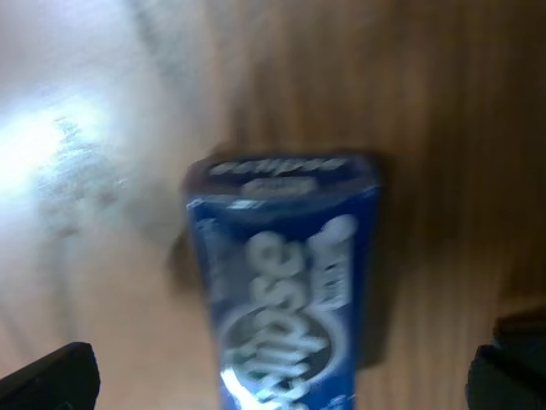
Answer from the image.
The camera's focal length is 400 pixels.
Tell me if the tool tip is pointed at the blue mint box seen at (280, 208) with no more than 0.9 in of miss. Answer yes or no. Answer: no
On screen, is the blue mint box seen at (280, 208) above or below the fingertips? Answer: above
